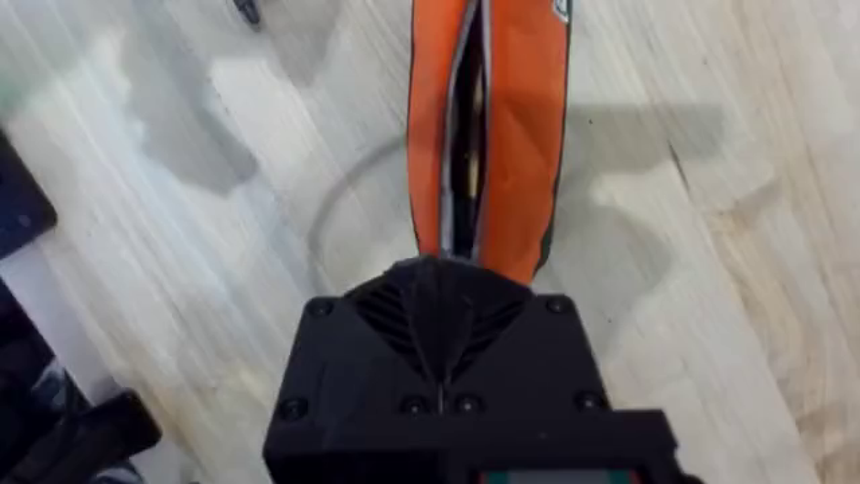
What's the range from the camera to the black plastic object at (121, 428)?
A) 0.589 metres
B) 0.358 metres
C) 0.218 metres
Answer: B
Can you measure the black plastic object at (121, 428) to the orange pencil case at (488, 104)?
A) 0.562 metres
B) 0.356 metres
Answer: B
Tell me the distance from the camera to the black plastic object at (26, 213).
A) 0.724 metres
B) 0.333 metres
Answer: B
